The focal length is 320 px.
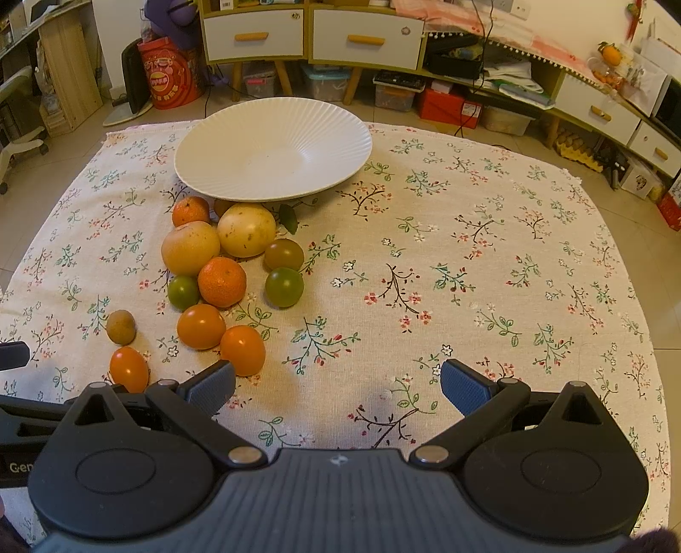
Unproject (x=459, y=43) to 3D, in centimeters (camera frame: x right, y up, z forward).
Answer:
(39.6, 79.6, 73.7)

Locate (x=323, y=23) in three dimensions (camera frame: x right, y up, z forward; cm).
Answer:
(-4.6, 85.8, 75.1)

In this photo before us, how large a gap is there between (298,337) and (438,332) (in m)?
0.10

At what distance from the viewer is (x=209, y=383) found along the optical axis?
0.340 ft

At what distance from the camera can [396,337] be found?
226mm

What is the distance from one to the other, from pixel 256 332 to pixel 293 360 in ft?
0.11

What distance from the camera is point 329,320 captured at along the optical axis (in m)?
0.23

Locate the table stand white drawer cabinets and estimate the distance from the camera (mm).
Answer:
[310, 33], 788 mm

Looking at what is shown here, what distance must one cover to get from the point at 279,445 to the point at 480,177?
349 mm

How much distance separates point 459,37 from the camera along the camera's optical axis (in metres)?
0.72

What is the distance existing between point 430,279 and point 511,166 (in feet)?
0.85

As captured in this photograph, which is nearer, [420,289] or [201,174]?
[420,289]

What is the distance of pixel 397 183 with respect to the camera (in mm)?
322

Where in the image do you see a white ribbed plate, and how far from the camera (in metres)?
[238, 169], 0.315 metres

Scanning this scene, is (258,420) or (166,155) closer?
(258,420)

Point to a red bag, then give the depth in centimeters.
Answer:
(170, 76), 93.4 centimeters

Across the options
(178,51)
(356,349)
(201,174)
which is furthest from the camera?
(178,51)

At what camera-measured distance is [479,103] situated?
0.92 m

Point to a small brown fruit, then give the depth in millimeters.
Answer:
(121, 326), 201 millimeters

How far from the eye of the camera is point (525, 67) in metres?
0.79

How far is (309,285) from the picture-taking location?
248 millimetres
